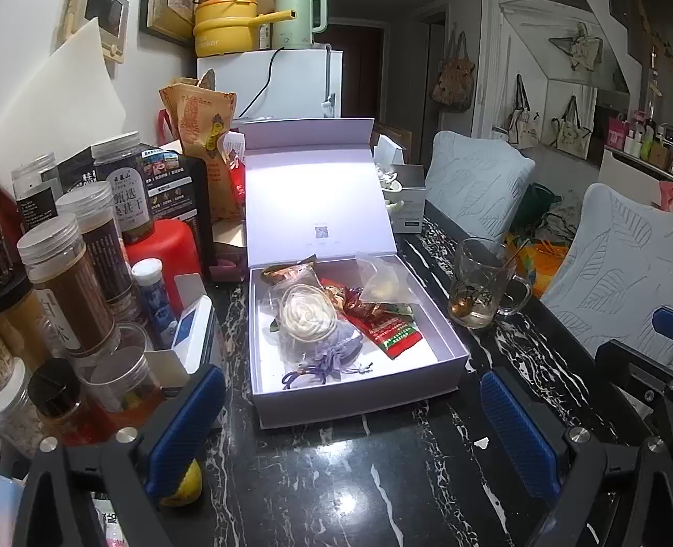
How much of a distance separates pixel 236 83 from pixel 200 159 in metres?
0.696

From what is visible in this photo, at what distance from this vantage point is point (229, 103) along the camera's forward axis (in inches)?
14.44

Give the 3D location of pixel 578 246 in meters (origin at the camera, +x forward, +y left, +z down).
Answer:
(0.588, -0.566, -0.066)

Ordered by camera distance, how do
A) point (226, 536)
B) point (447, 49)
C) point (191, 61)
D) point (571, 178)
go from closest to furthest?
point (226, 536)
point (191, 61)
point (571, 178)
point (447, 49)

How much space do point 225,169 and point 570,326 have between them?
29.63 inches

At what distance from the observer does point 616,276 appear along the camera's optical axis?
0.488 meters

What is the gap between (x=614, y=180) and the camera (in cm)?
117.0

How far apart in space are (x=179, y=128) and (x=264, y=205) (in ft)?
0.623

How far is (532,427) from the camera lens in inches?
2.78

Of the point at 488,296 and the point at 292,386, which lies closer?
the point at 292,386

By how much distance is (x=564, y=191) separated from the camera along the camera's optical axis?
1.816m

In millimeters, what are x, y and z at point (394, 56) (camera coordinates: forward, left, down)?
(3116, -660, -2595)

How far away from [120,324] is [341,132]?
0.452 m

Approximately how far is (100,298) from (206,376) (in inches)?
7.38

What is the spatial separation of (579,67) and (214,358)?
116.53 inches

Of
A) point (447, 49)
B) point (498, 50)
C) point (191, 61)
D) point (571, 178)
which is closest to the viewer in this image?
point (191, 61)

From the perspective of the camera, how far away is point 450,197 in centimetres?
91.8

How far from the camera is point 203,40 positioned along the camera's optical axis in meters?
0.777

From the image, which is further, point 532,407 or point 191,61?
point 191,61

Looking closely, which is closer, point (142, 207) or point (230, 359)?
point (142, 207)

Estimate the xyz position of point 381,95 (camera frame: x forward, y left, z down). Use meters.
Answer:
(3.523, -0.542, -2.238)

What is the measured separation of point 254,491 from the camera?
0.758 feet

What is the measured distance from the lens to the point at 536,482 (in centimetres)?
6.0
